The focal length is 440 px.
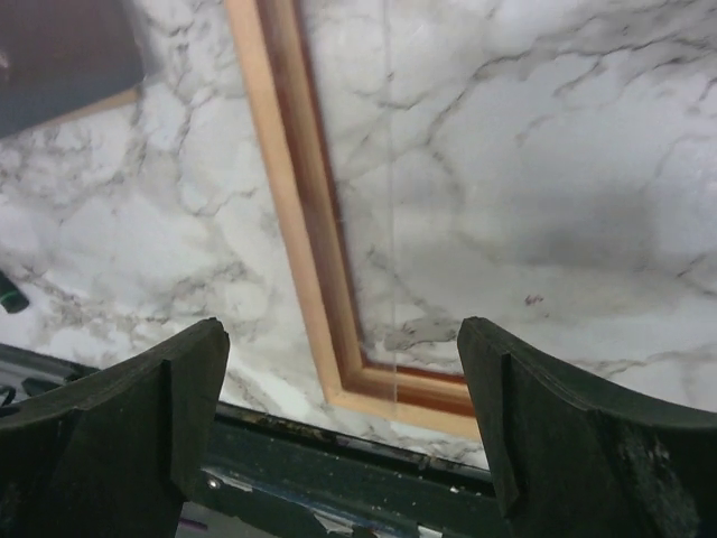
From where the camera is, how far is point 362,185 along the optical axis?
19.1 cm

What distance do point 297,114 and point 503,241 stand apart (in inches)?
3.85

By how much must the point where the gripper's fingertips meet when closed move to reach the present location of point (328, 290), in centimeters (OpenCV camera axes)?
(-0.9, -1.0, 6.1)

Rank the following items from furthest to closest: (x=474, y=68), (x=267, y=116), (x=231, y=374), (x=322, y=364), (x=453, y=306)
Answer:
1. (x=231, y=374)
2. (x=322, y=364)
3. (x=453, y=306)
4. (x=267, y=116)
5. (x=474, y=68)

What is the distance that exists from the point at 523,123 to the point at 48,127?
0.282m

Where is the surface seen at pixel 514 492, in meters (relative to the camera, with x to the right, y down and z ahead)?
(0.036, 0.052, 0.103)

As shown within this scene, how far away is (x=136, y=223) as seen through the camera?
277 mm

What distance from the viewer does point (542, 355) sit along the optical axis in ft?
0.345

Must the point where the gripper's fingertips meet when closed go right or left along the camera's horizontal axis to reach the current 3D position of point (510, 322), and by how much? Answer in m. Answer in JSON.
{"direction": "right", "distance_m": 0.070}

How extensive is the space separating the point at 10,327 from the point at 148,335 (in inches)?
9.50

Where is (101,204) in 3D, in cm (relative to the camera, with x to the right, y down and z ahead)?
(-16.9, -4.4, 28.4)

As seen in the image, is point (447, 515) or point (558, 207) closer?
point (558, 207)

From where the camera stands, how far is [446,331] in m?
0.206

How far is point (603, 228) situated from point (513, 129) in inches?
1.86

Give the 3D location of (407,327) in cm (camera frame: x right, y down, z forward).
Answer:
(2.2, 2.8, 21.6)

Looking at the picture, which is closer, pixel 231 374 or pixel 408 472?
pixel 408 472

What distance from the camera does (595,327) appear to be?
6.79 inches

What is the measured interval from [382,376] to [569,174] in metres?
0.131

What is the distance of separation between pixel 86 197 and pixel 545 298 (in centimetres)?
28.6

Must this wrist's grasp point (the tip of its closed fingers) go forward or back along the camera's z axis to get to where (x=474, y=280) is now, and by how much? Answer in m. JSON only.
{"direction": "forward", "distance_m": 0.038}

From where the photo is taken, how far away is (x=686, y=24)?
4.78 inches

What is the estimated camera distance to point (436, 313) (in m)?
0.204

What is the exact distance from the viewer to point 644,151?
0.456ft

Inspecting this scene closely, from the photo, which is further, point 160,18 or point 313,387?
point 313,387

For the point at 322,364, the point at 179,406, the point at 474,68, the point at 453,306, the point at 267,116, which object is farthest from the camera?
the point at 322,364

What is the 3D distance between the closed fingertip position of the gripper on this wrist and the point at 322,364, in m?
0.084

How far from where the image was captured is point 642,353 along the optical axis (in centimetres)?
16.8
